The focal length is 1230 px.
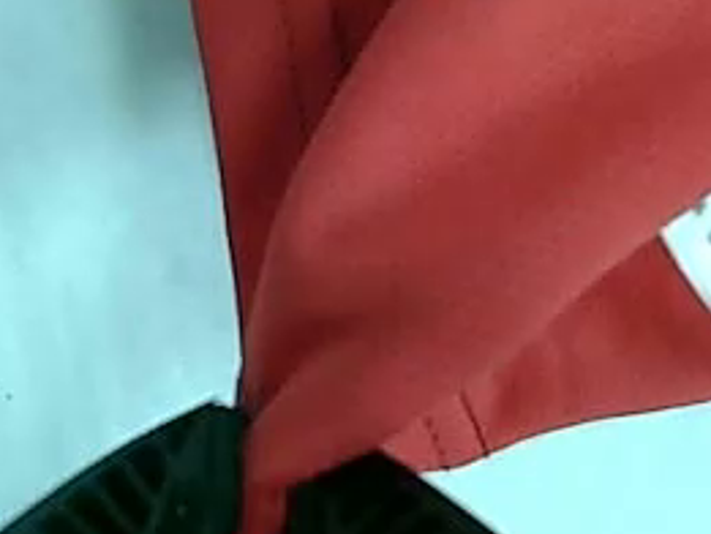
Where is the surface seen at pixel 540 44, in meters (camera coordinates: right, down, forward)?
(0.021, -0.025, 0.141)

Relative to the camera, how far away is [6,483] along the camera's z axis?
193mm

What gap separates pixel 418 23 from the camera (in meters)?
0.140

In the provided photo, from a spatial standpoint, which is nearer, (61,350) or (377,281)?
(377,281)

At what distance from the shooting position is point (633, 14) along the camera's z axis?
14.3 cm

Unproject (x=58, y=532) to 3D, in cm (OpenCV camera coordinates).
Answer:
(-2.7, 2.4, 11.2)

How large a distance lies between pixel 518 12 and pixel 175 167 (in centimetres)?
5.9

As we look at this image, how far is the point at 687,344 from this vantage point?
0.172 meters

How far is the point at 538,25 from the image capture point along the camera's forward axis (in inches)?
5.53

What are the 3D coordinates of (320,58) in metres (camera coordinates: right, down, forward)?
(-0.004, -0.026, 0.155)

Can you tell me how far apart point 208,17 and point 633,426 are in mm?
90

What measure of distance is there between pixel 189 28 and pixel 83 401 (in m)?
0.060

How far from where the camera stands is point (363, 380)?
135 millimetres

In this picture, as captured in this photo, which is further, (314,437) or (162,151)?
(162,151)

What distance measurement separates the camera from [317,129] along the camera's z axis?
145 millimetres

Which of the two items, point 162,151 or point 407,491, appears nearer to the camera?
point 407,491

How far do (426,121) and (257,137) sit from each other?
2.8cm

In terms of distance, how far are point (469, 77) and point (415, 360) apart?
0.107 ft

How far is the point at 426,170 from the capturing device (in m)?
0.141

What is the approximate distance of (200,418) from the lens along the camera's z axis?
0.440ft
